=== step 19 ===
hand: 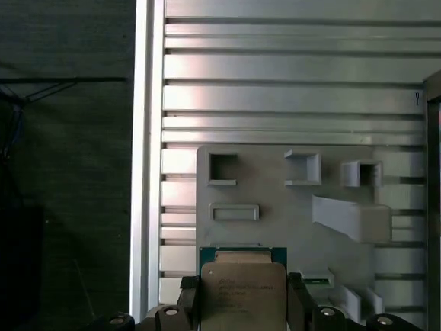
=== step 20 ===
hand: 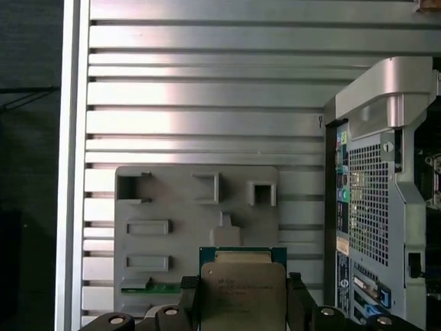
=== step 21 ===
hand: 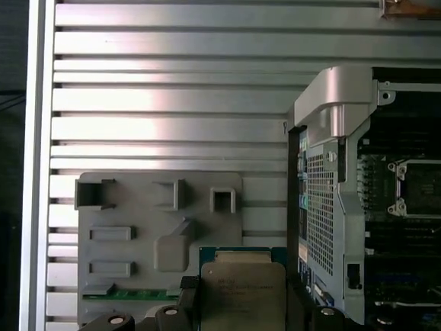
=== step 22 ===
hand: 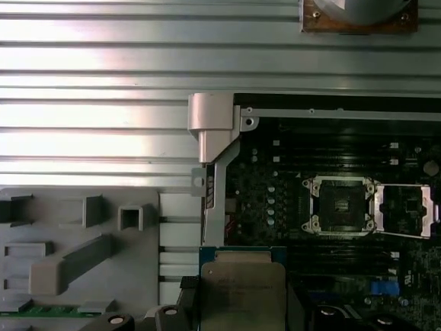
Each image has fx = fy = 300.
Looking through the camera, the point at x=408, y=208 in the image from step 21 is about 0.381 m away.
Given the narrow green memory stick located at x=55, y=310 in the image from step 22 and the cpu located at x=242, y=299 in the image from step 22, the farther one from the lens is the narrow green memory stick.
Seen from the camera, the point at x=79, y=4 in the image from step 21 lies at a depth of 0.428 m.
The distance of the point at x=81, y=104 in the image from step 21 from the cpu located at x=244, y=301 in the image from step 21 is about 0.372 m.
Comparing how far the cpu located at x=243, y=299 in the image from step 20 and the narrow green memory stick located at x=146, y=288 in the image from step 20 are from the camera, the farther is the narrow green memory stick.
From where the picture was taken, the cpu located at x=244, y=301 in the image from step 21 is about 0.149 m away.
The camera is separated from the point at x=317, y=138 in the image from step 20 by 0.411 m.
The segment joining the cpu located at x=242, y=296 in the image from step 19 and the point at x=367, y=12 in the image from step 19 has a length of 0.392 m.
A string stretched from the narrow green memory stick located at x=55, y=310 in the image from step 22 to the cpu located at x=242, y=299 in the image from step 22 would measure 0.346 m.
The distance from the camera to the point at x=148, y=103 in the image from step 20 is 0.418 m.
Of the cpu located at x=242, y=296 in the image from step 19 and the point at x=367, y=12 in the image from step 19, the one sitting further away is the point at x=367, y=12 in the image from step 19.
